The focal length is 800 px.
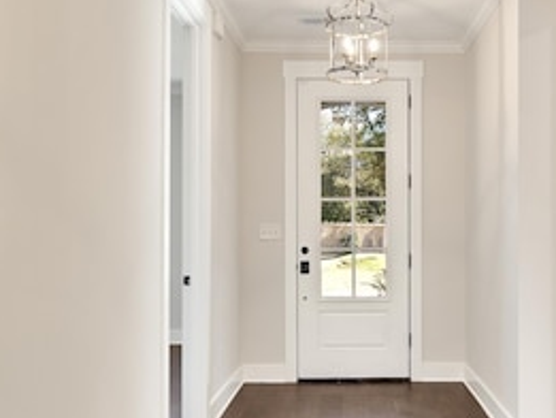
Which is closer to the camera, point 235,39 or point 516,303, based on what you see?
point 516,303

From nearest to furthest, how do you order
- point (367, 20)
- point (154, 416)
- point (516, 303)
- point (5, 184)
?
point (5, 184), point (154, 416), point (516, 303), point (367, 20)

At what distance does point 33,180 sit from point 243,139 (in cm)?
412

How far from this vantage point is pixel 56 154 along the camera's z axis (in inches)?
93.4

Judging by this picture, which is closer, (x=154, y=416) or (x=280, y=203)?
(x=154, y=416)

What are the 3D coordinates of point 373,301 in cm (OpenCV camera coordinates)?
(76, 73, 615)

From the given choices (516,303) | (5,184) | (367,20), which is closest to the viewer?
(5,184)

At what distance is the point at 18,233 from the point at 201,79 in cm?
278

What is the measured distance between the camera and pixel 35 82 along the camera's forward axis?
222 cm

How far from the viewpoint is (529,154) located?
4192mm

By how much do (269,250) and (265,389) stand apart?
1.06m

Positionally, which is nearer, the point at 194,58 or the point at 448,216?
the point at 194,58

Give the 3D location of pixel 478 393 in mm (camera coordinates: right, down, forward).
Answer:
(1413, 1300, 5448)

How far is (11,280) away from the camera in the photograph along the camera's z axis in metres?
2.05

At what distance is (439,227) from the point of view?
6.15 metres

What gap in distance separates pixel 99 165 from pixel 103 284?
1.33ft

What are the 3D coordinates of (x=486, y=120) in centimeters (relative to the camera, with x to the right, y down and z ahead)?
(140, -59, 525)

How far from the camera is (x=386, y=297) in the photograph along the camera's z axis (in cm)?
615

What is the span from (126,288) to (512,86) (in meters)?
2.48

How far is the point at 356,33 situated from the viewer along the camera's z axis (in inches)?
207

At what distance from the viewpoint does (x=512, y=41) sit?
4388 mm

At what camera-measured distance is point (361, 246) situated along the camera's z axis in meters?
6.19

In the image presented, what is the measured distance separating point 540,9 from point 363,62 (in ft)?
3.62
